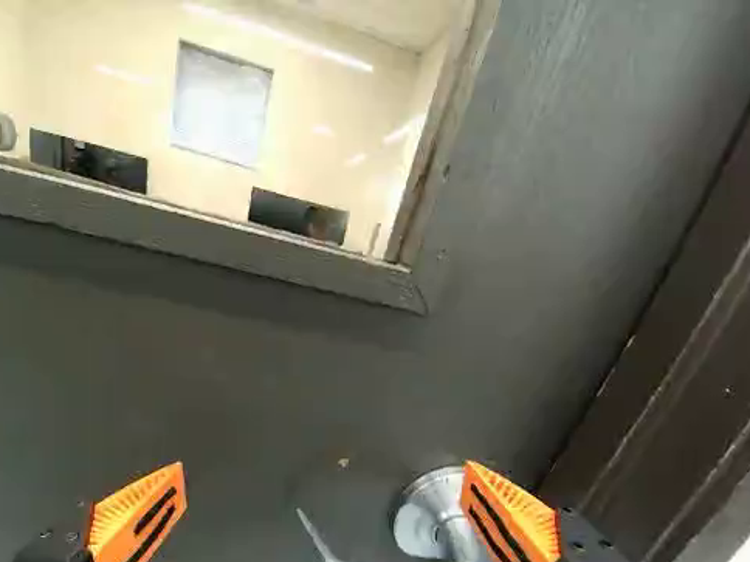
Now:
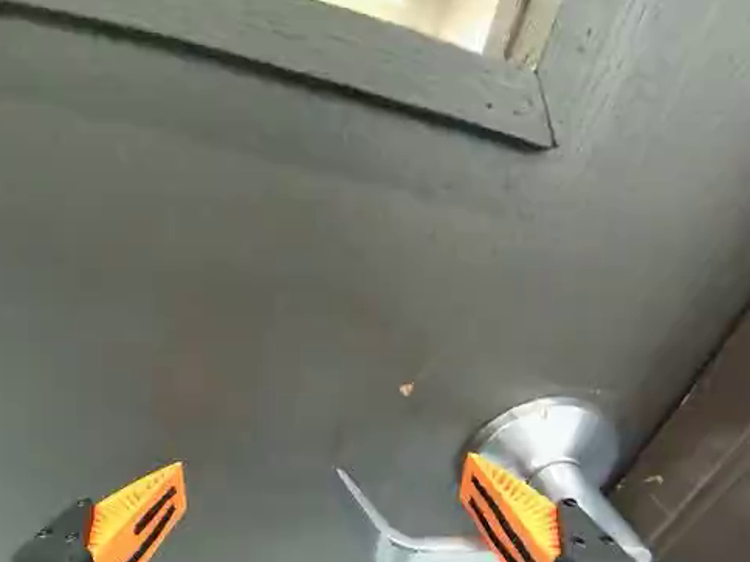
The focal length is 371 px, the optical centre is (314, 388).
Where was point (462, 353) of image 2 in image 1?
[380, 436]
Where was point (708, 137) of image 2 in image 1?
[537, 300]
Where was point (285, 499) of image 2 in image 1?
[251, 543]
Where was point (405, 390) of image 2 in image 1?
[342, 463]
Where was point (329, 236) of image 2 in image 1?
[279, 362]
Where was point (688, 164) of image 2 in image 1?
[524, 317]
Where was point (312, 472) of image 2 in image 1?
[272, 523]
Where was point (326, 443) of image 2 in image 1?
[282, 500]
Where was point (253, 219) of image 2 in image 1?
[226, 352]
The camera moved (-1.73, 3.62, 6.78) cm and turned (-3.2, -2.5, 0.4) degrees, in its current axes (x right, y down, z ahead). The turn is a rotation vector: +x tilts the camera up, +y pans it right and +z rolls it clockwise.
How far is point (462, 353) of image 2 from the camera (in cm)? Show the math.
In image 1: (380, 436)
Lens distortion: small
Without the rotation = (380, 436) rotated by (3.2, 2.5, -0.4) degrees = (397, 415)
Disparity in x = 397 - 462 = -65 px
Pixels from centre = 397 - 314 = 83 px
Depth = (focal length * move right - pixels from centre * move ahead) / disparity = (371 * (-1.73) - 83 * 6.78) / (-65) = (-641.83 - 562.74) / (-65) = -1204.57 / (-65) = 18.5 cm
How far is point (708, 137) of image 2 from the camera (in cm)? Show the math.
In image 1: (537, 300)
Lens distortion: too large to triangulate
Depth: about 14.2 cm
